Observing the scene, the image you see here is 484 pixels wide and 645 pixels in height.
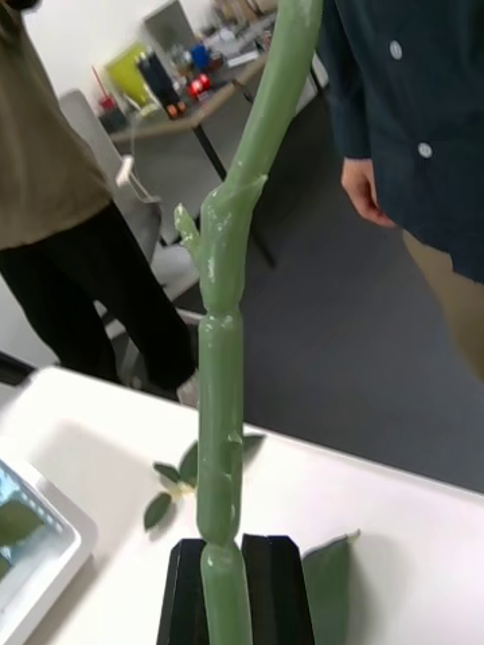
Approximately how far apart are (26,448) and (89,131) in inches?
53.35

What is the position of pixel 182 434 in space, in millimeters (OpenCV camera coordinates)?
(-76, 141, 677)

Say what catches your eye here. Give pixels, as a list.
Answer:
- dark navy shirt (445, 86)

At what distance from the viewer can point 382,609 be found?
0.431 meters

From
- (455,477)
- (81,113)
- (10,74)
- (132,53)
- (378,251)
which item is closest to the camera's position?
(10,74)

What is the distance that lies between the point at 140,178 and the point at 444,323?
5.480 feet

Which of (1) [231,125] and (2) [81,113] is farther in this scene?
(1) [231,125]

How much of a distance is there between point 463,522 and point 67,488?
0.488 metres

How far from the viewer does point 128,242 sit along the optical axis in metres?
1.398

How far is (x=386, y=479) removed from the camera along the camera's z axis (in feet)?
1.661

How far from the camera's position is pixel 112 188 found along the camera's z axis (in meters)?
1.784

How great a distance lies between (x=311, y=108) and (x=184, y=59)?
128.3cm

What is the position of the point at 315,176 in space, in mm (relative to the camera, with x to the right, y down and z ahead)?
(373, -745, 2666)

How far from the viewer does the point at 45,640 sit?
0.555 m

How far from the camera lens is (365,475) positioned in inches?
20.47

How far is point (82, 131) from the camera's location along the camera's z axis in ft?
5.980

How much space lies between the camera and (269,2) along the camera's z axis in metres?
2.429

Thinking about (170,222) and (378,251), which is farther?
(170,222)
